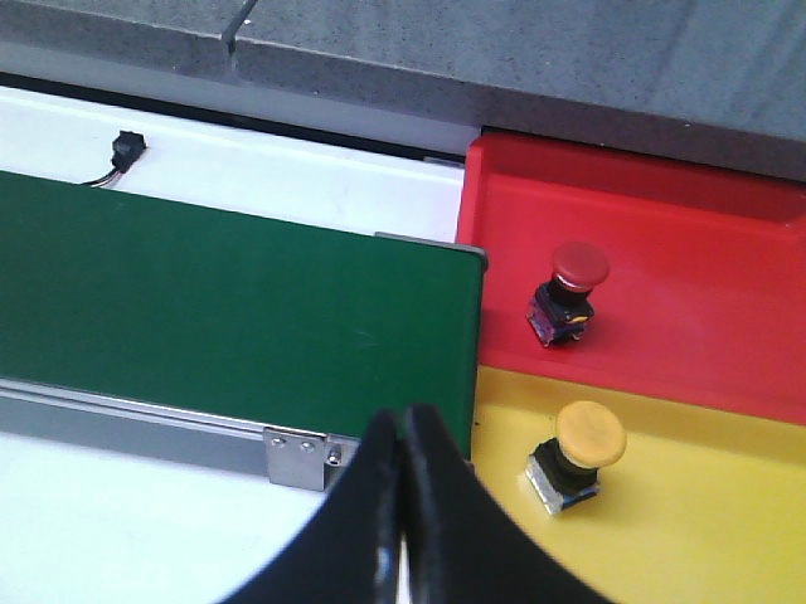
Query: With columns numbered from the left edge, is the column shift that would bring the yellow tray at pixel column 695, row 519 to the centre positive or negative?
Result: negative
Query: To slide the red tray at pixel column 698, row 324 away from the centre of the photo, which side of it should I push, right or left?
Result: left
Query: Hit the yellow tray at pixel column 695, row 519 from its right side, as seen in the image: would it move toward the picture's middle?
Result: yes
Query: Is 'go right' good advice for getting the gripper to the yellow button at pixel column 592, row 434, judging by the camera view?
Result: yes
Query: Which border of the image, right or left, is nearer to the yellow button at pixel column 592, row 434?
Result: right
